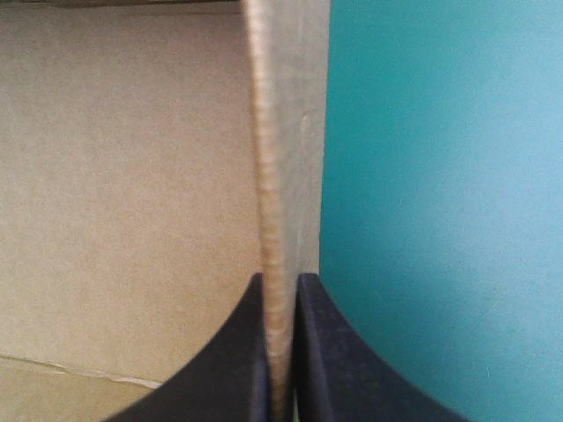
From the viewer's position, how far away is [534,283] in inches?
13.52

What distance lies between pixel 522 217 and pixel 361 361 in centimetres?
34.1

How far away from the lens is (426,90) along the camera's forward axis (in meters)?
0.437

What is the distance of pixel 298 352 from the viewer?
10.0 cm

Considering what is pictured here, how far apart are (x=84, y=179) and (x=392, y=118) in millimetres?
318

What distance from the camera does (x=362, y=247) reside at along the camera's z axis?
41.0 centimetres

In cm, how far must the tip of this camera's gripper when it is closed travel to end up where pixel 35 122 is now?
16.4

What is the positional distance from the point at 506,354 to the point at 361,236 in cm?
14.8

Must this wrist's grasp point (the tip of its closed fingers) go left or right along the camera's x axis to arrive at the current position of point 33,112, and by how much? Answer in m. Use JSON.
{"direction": "left", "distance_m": 0.121}

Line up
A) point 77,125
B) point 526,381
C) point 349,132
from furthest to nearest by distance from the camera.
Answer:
point 349,132 > point 526,381 > point 77,125

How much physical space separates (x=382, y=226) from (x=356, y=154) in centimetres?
8.1

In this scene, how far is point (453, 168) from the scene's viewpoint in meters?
0.400

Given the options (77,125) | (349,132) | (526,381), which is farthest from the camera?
(349,132)

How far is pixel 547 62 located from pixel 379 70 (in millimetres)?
153

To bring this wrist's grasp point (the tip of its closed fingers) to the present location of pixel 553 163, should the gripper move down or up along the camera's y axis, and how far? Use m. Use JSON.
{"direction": "up", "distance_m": 0.055}

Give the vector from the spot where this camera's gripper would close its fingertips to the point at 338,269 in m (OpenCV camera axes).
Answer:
(0.053, 0.043, 0.290)

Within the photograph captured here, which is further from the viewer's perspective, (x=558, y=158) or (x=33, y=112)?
(x=558, y=158)

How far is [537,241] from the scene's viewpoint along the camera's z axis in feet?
1.156

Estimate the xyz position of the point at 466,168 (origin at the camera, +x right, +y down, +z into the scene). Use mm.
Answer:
(168, -20, 395)

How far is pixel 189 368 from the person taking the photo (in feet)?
0.243

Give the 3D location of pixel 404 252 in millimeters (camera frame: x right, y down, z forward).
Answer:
(111, 56, 393)

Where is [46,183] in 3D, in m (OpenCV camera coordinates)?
(-0.116, -0.004, 0.217)

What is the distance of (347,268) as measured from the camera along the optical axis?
409mm

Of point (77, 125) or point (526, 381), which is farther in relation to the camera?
point (526, 381)

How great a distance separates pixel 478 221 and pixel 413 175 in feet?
0.235

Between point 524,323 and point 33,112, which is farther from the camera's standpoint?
point 524,323

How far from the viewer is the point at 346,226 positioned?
424 millimetres
